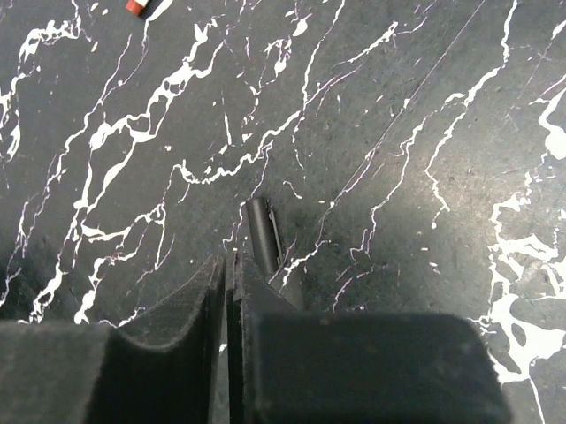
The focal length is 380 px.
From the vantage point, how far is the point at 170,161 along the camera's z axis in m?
0.229

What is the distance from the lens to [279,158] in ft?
0.678

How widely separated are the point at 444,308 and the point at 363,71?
11.9 cm

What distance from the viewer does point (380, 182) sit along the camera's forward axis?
0.189 m

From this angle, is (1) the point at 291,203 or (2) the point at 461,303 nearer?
(2) the point at 461,303

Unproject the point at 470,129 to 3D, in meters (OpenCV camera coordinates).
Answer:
(0.083, -0.037, 0.178)

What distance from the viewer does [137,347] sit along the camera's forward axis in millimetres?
41

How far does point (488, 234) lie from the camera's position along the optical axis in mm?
174

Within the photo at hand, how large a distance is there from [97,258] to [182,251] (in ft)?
0.223

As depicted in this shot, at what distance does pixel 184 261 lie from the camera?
0.223 metres

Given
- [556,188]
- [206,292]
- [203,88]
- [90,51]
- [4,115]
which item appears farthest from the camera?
[4,115]

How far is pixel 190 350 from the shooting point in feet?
0.224

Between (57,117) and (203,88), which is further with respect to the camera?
(57,117)

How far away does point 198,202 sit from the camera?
22.2 centimetres

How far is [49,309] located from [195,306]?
23.0cm

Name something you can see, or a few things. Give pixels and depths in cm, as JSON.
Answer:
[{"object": "black pen cap", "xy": [263, 231], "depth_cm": 20.4}]

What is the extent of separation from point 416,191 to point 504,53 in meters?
0.069

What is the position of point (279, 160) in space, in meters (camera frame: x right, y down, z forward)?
(-0.002, -0.028, 0.206)
